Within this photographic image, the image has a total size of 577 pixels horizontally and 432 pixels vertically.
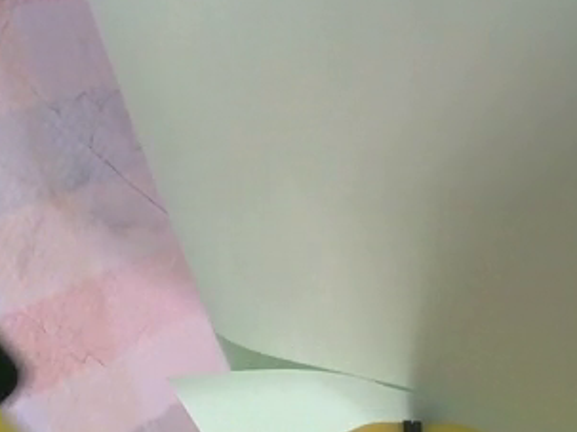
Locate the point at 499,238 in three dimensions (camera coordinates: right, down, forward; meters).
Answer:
(0.020, 0.002, 0.069)

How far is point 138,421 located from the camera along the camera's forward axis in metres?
0.203

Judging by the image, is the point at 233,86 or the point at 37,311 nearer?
the point at 233,86

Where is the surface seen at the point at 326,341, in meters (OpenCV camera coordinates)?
(0.005, 0.017, 0.103)

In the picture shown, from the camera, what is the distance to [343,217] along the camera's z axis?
0.089 meters

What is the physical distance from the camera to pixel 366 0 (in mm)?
72

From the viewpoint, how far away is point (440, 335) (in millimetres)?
82

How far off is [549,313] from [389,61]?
29mm

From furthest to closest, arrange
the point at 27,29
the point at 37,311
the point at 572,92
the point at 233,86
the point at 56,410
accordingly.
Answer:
the point at 56,410, the point at 37,311, the point at 27,29, the point at 233,86, the point at 572,92

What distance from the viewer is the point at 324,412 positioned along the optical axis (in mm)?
111

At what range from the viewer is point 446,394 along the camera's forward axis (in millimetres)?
86

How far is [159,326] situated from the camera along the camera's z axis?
0.161 metres

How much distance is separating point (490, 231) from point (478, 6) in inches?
0.84

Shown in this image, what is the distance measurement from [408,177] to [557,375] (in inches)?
0.97

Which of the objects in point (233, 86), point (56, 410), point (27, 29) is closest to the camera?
point (233, 86)

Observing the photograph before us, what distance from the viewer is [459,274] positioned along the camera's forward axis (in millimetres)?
76

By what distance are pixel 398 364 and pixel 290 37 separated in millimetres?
41

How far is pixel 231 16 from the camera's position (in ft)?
0.306

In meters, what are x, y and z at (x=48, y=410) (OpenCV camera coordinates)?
(-0.088, 0.072, 0.298)

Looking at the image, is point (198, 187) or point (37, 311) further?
point (37, 311)

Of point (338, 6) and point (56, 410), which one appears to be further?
point (56, 410)

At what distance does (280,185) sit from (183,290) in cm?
5.1

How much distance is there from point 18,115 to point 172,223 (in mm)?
73
